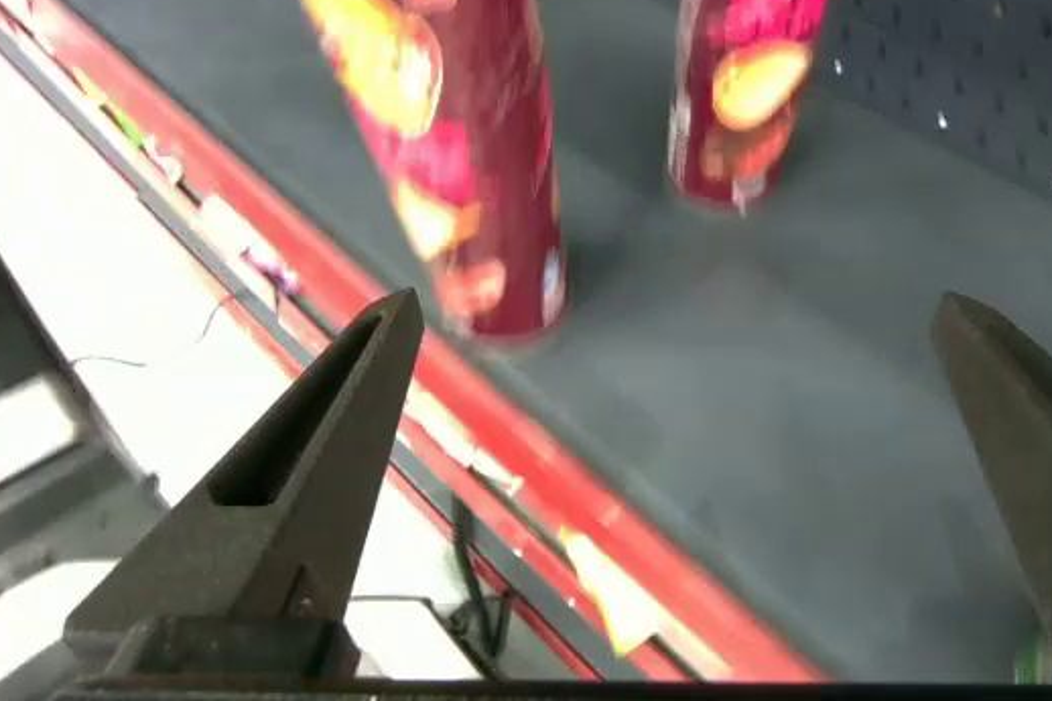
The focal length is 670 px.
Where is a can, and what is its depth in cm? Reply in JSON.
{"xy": [750, 9], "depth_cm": 26.8}
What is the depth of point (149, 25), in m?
0.477
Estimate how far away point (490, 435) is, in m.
0.317
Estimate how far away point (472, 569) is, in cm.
108.6
